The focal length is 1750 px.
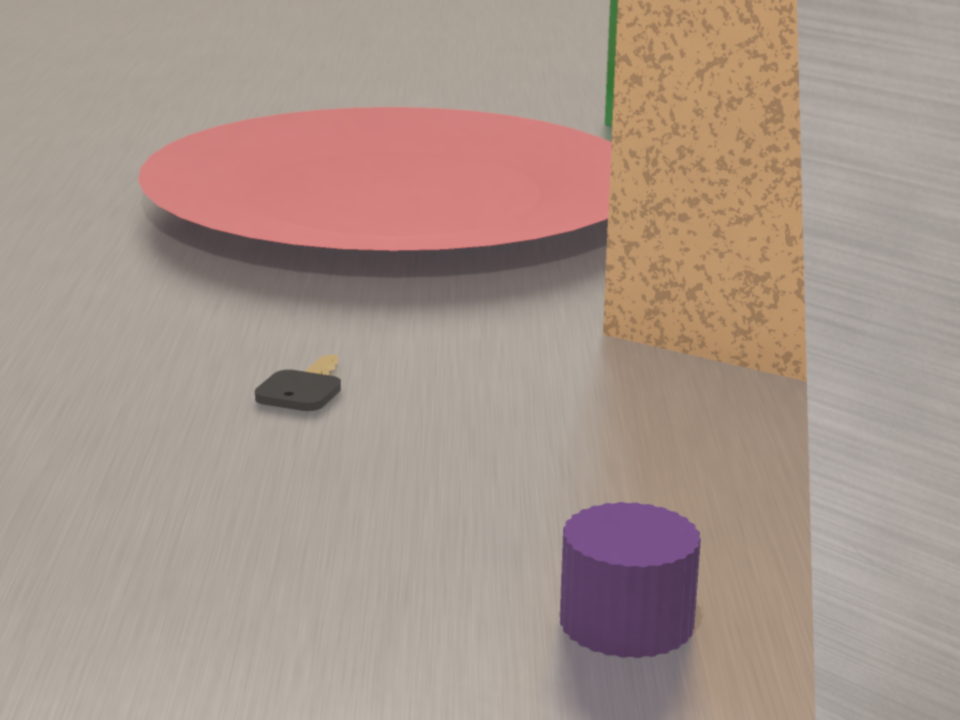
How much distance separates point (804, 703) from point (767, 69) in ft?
0.890

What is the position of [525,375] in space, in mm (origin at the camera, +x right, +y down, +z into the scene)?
(18, 6, 692)

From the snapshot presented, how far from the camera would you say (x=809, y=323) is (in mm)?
364

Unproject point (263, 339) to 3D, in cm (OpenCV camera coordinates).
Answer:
(-9.0, -0.8, 72.3)

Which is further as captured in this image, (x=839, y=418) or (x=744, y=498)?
(x=744, y=498)

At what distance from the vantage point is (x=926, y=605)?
37.8 centimetres

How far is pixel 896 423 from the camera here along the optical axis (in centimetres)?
36.0

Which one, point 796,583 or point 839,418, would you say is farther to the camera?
point 796,583

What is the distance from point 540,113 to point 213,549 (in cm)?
57.8

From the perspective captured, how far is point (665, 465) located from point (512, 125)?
1.372ft

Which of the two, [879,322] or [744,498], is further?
[744,498]

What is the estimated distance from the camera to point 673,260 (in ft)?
2.313

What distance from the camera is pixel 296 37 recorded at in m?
1.273

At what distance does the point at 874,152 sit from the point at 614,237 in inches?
15.11

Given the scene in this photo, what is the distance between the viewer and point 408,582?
538mm

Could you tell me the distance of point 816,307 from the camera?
0.361 metres

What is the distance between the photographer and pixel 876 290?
0.348m
